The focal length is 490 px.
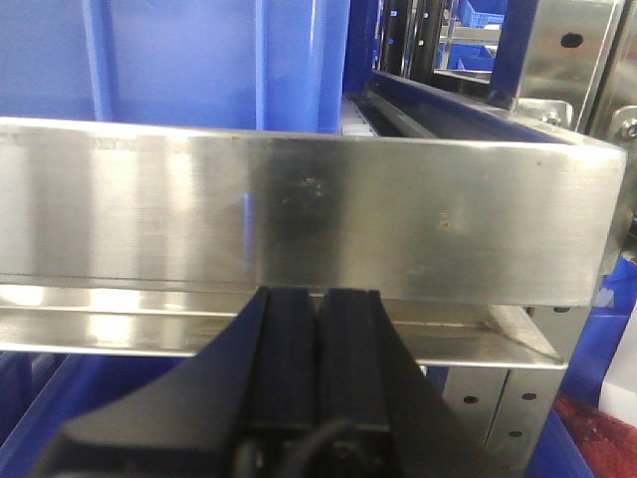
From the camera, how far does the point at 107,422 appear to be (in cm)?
6.5

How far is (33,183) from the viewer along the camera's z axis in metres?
0.195

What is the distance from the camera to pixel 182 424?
0.064 m

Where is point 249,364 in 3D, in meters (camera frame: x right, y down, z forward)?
(-0.010, 0.025, 0.083)

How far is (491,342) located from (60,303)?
0.698ft

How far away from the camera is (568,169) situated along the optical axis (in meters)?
0.197

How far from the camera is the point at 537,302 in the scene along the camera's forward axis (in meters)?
0.215

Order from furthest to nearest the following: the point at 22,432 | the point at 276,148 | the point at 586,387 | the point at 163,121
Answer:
1. the point at 586,387
2. the point at 22,432
3. the point at 163,121
4. the point at 276,148

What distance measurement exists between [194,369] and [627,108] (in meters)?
0.300

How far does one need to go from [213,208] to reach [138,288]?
1.98 inches

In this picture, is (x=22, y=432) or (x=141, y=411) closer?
(x=141, y=411)

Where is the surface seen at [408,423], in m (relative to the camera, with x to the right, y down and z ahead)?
(0.015, 0.030, 0.072)

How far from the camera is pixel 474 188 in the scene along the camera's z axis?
7.84 inches

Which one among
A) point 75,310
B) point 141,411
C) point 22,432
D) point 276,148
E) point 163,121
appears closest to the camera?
point 141,411

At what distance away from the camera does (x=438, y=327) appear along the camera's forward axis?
249 mm

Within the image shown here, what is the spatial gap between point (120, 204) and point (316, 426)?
0.497ft

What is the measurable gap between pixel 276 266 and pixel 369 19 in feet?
1.991

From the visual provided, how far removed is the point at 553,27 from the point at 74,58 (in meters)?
0.248

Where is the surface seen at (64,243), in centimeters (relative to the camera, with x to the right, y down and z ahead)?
(-10.0, 1.1, 20.5)

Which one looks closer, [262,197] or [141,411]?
[141,411]

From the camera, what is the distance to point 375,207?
20.1 cm

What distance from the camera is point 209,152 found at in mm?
190
